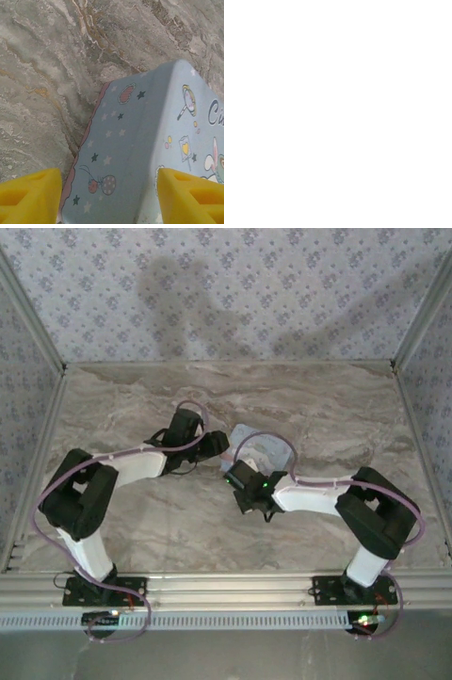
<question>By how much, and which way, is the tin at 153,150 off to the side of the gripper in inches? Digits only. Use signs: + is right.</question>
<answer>+1.0</answer>
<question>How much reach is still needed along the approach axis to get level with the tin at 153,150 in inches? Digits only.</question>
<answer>0.5</answer>
